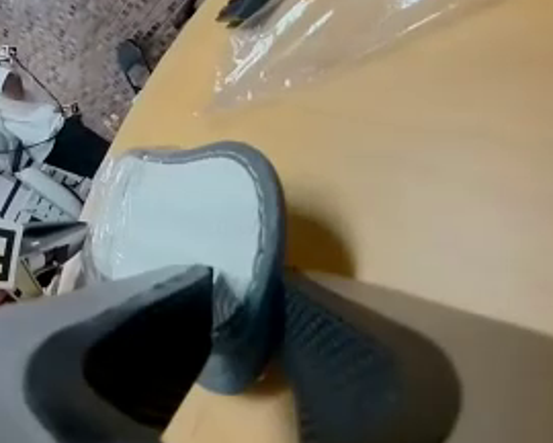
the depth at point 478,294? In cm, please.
Around 8.6 cm.
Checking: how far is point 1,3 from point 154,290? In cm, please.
325.7 cm or so.
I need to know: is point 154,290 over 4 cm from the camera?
Yes
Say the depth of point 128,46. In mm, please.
Somewhere near 1867 mm.
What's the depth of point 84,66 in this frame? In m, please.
Around 2.279 m.
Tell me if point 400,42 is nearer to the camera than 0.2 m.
Yes
